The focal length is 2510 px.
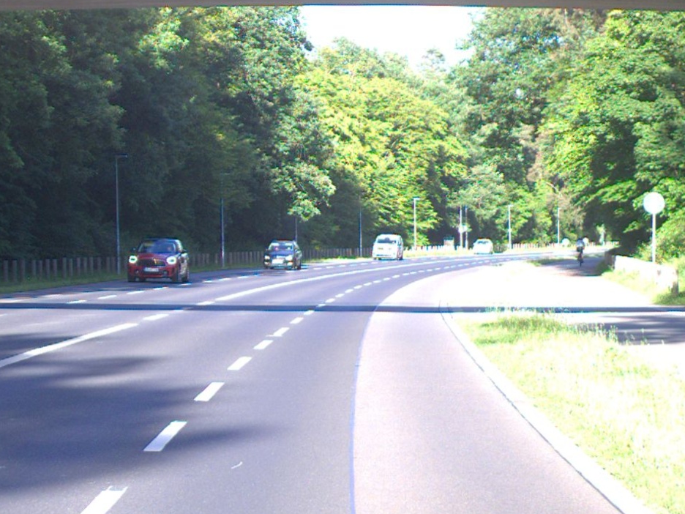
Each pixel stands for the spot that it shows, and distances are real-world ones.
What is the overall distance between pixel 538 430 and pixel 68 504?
704 centimetres

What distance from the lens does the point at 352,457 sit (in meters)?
17.8

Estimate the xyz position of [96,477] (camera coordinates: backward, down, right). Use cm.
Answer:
(-1625, 142, -159)

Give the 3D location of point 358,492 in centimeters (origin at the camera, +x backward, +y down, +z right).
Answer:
(-1548, 144, 10)

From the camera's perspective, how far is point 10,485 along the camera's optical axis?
15.6m

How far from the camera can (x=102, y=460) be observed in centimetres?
1749

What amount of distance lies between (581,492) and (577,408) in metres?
7.26

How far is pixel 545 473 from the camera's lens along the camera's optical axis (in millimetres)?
17031

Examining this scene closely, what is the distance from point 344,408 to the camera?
23048mm

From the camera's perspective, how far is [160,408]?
2273 cm

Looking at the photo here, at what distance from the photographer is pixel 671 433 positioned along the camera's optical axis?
19.4m

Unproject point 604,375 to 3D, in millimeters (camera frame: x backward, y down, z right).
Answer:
(-27474, 1291, 2865)

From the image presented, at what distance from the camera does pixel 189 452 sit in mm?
18151

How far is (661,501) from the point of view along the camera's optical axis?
15.2 m
